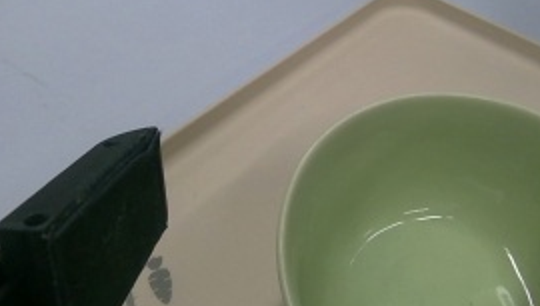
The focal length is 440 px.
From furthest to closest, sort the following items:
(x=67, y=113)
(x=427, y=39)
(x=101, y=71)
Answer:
(x=427, y=39) → (x=101, y=71) → (x=67, y=113)

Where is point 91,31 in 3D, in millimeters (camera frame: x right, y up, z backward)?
(-113, 78, -280)

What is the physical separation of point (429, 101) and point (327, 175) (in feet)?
0.16

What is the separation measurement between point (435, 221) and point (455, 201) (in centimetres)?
1.3

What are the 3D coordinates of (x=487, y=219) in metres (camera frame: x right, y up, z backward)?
(0.090, -0.027, -0.173)

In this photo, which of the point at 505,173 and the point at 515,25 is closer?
the point at 505,173

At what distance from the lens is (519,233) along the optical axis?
16.6 centimetres

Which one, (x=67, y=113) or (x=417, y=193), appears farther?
(x=67, y=113)

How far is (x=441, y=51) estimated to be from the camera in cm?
27.1

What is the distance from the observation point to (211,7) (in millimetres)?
299

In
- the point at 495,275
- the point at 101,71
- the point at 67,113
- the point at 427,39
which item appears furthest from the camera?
the point at 427,39

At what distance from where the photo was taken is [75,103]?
241 mm

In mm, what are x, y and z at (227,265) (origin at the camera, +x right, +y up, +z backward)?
(-17, -45, -182)

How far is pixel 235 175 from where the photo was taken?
0.21 m

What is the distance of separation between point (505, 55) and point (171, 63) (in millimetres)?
215

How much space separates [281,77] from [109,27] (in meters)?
0.12

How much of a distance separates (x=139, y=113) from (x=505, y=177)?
0.588 ft

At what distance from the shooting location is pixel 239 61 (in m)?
0.26

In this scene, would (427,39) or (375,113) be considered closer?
(375,113)

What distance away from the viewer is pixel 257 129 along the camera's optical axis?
227 mm

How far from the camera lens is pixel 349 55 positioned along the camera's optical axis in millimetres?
266

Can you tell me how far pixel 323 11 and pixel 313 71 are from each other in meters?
0.07

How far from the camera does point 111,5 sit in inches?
11.74
